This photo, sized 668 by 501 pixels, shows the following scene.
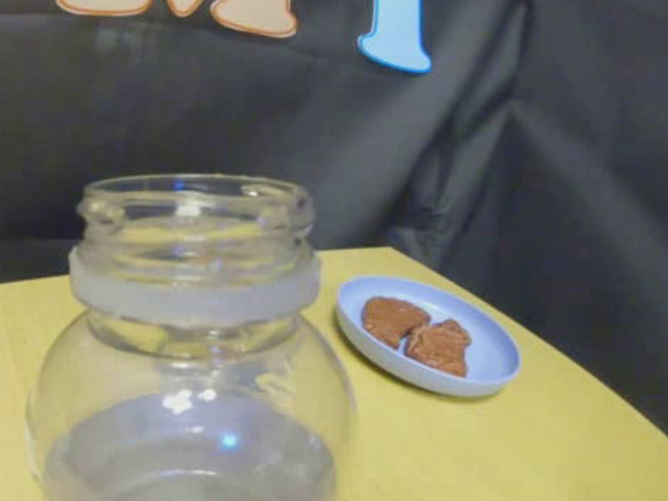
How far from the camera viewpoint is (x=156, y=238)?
0.222 ft

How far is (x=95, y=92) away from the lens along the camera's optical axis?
1.539 ft

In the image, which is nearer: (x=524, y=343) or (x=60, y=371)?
(x=60, y=371)

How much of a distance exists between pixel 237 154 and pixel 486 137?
24.03 inches

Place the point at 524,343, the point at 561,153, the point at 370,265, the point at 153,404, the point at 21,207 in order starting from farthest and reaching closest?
the point at 561,153, the point at 370,265, the point at 524,343, the point at 21,207, the point at 153,404

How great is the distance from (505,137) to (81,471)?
1114 millimetres

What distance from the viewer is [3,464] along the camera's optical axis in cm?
16.4

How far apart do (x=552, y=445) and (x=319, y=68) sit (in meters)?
0.621

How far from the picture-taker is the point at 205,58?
54.5 centimetres

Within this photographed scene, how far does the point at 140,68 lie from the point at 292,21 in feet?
0.791

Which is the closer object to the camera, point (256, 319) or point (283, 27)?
point (256, 319)

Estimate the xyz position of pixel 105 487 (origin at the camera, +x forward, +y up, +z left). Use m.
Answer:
(0.059, -0.044, 0.036)

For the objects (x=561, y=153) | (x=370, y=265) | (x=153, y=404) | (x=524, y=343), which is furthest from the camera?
(x=561, y=153)

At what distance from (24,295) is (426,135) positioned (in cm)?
73.8

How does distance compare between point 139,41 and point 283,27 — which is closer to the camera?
point 139,41

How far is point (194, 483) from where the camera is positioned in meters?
0.062

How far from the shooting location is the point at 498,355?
0.449 m

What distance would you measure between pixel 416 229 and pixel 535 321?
14.46 inches

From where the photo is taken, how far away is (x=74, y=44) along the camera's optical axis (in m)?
0.430

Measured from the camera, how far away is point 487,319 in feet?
1.660

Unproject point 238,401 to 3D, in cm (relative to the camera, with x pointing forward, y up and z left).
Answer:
(7.0, -2.8, 1.5)

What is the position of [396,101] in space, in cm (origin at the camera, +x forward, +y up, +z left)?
(78.1, 30.3, -12.6)

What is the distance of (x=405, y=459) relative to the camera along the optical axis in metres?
0.280
